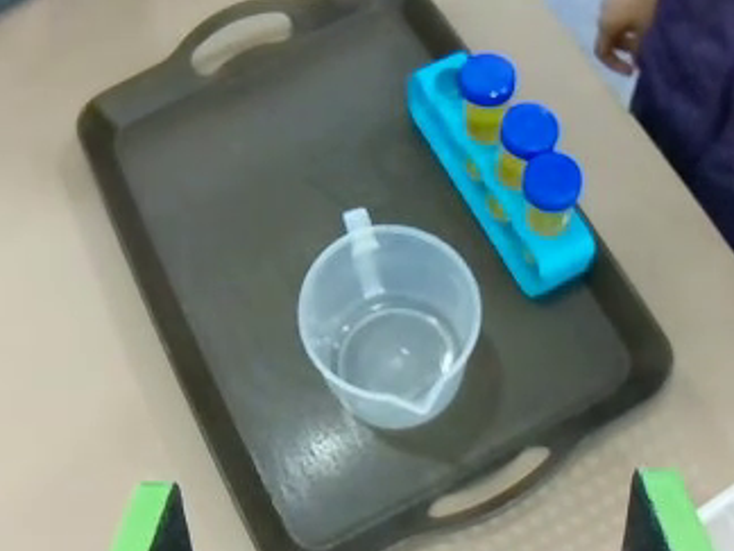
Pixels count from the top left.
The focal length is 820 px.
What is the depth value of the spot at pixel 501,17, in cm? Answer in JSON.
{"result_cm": 63.3}

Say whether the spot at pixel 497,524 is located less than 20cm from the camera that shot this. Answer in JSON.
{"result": false}

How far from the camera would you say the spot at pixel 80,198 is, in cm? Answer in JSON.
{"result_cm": 60.2}

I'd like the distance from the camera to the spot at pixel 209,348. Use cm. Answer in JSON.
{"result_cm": 54.7}

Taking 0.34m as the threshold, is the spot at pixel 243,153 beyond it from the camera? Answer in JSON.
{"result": true}

